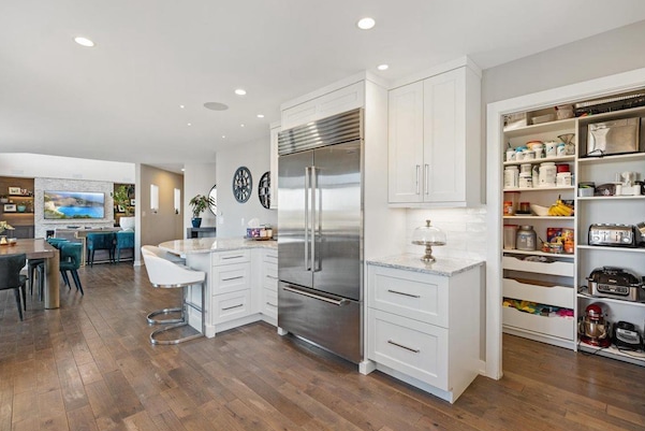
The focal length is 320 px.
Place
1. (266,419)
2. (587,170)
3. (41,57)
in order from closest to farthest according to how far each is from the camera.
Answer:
(266,419) < (41,57) < (587,170)

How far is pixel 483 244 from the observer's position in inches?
102

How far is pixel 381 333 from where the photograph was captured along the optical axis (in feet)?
8.32

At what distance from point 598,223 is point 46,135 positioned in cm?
712

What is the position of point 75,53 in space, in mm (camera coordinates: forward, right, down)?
(2321, -1819, -1194)

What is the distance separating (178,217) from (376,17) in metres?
9.11

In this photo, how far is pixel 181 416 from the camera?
2016 millimetres

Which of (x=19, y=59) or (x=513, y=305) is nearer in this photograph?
(x=19, y=59)

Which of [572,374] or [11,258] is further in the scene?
[11,258]

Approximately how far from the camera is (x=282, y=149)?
3.31 metres

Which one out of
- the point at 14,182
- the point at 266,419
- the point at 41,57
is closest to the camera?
the point at 266,419

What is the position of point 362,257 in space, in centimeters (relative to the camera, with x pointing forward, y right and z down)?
(262, 32, 34)

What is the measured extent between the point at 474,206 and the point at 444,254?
0.49m

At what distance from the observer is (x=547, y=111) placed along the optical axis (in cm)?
324

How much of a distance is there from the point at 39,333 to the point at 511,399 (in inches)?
172

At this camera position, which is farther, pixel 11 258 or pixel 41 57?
pixel 11 258

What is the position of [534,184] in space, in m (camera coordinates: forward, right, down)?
(3.31, 2.15, -0.32)

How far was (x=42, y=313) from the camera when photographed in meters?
3.96

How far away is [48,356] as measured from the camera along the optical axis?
2806 mm

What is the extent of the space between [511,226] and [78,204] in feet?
40.7

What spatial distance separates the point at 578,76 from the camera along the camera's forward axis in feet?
7.18

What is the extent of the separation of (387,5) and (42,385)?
11.4ft

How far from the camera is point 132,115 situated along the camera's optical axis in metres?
3.87
